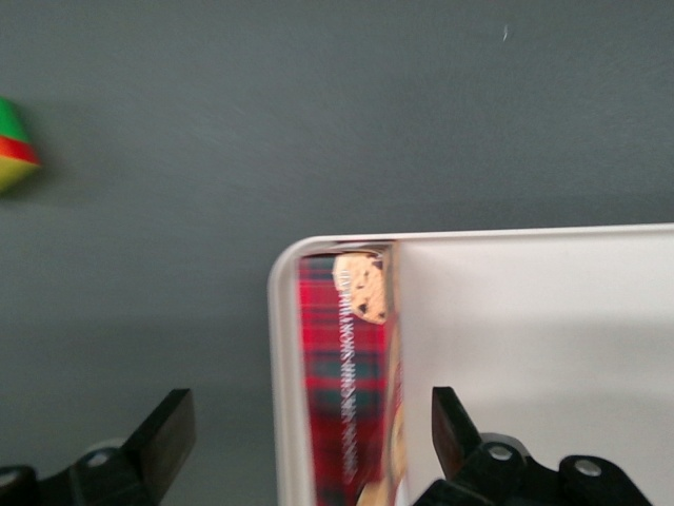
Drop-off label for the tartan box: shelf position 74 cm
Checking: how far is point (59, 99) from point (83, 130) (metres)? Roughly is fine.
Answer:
0.03 m
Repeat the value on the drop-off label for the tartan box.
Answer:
The drop-off label gives 74 cm.
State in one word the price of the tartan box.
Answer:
Unknown
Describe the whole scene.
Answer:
A white bin with a rounded corner sits on a dark grey surface, with a red tartan box showing cookie pictures standing inside it along the left wall. Part of a green, red and yellow object is visible at the left edge. Two black gripper fingers reach in from the bottom of the view.
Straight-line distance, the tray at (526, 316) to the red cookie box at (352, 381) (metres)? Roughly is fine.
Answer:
0.13 m
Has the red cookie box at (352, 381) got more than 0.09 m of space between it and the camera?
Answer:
yes
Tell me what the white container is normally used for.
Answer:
It is normally used for holding or storing things.
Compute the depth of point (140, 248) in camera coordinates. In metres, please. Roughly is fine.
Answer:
0.27 m
